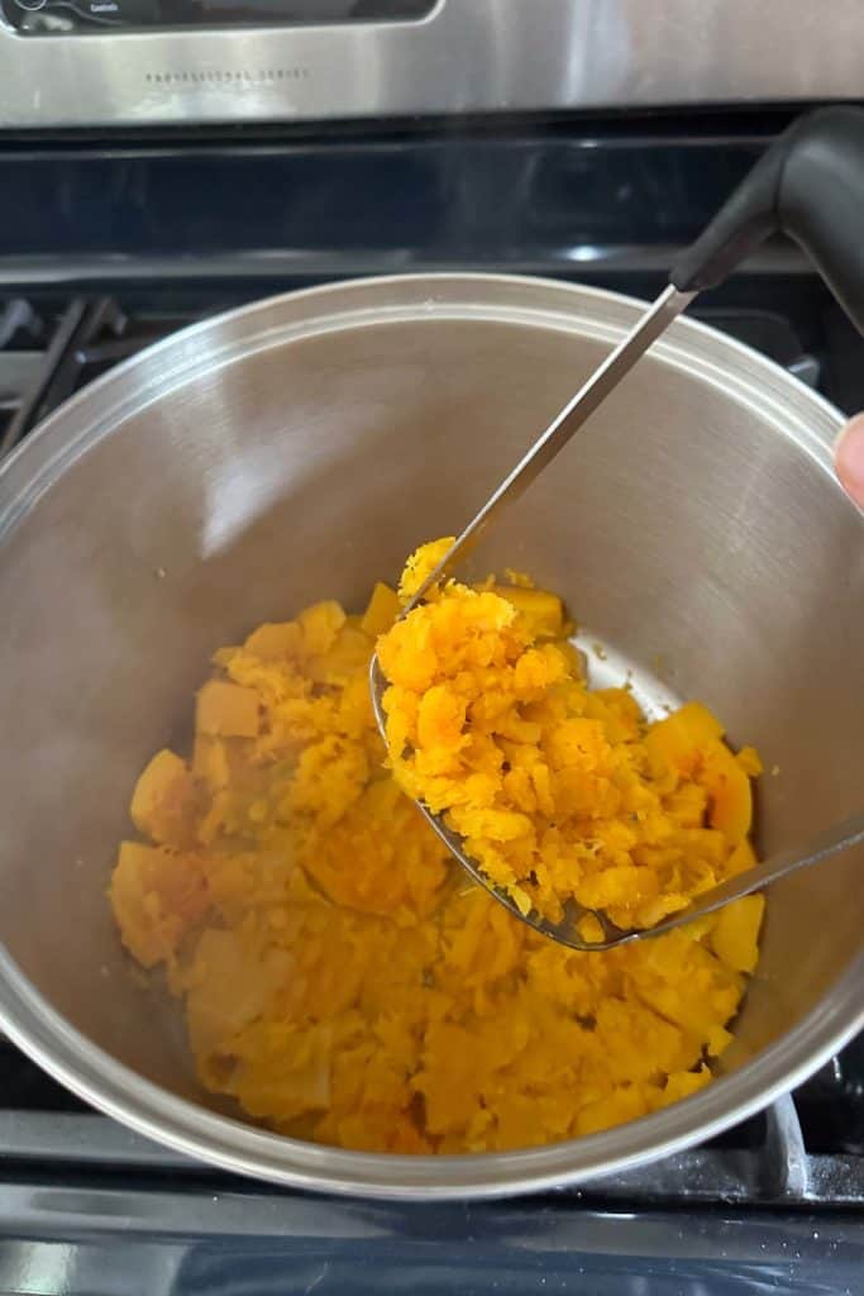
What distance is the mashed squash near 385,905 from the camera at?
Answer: 52.1 centimetres
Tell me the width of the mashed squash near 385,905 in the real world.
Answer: 20.0 centimetres
